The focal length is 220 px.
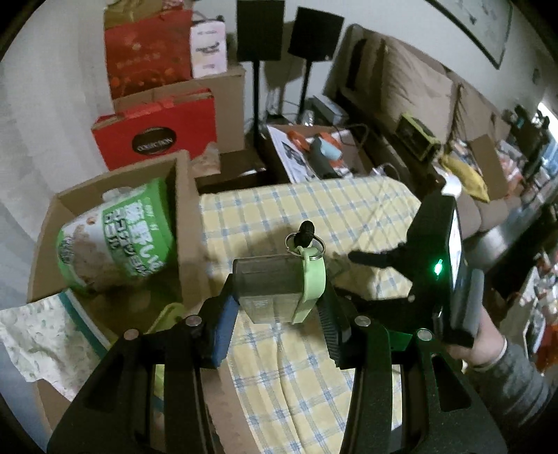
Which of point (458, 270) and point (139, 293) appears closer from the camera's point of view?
point (458, 270)

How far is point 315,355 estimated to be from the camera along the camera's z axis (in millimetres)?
204

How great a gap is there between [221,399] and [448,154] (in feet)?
4.10

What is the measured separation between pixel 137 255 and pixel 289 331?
176 millimetres

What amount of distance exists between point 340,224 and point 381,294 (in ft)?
0.39

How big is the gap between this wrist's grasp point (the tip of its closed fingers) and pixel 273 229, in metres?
0.17

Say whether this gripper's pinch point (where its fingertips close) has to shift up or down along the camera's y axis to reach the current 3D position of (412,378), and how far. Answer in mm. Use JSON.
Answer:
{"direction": "down", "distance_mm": 19}

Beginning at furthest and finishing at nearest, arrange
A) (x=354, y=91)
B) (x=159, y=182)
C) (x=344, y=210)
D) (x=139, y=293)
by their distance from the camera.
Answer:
(x=354, y=91)
(x=344, y=210)
(x=139, y=293)
(x=159, y=182)

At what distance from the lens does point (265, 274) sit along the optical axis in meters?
0.10

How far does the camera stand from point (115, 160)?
0.41 meters

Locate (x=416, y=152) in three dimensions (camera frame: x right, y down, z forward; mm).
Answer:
(402, -210, 498)

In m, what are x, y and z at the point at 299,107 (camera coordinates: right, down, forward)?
(0.105, -0.537, 0.872)

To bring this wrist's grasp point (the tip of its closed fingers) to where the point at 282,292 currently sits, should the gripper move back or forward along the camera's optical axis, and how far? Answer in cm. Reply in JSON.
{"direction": "back", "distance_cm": 3.0}

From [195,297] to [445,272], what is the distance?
0.17 m

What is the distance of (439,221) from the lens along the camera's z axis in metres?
0.11

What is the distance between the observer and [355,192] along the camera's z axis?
35.7 centimetres

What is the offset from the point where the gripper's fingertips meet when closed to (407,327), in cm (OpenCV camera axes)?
(10.3, 4.5, 0.3)

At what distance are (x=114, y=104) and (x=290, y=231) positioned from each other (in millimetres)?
544

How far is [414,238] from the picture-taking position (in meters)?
0.11

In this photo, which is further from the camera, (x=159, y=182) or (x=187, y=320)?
(x=159, y=182)

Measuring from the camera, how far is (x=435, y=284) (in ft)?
0.37

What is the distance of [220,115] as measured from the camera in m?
0.54

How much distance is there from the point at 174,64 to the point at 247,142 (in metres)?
0.37

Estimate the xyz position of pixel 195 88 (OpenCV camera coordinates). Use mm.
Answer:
(-206, -346, 438)

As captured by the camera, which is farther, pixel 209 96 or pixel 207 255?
pixel 209 96

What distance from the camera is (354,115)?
0.78m

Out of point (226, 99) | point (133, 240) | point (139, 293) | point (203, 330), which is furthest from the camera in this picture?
point (226, 99)
